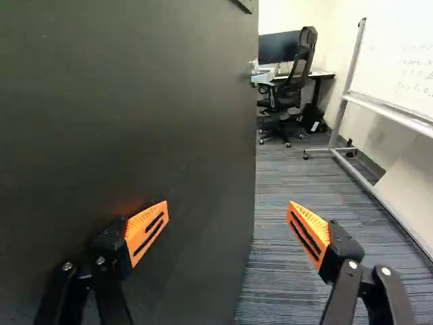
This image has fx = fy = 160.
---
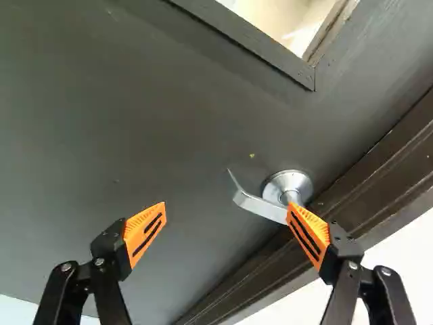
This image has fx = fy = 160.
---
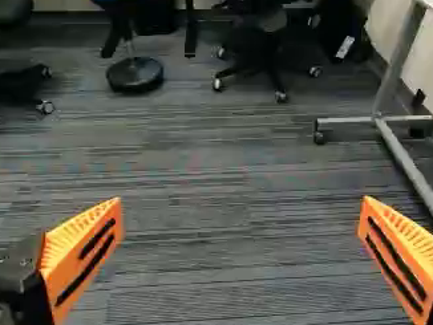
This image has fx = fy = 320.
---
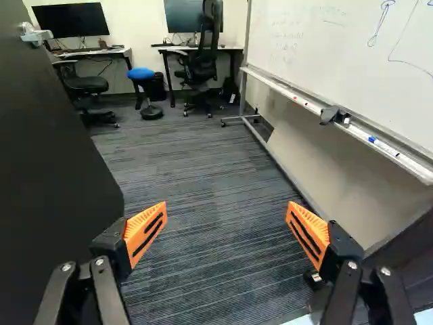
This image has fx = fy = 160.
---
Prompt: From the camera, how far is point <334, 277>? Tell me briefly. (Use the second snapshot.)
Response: 0.11 m.

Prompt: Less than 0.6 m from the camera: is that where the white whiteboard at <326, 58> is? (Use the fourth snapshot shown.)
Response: No.

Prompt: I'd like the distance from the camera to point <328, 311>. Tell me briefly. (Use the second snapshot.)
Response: Depth: 0.08 m.

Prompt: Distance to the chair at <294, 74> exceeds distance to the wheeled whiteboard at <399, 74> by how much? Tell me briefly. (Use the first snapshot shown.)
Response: I'd say 0.85 m.

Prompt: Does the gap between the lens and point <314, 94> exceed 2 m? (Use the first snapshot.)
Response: Yes.

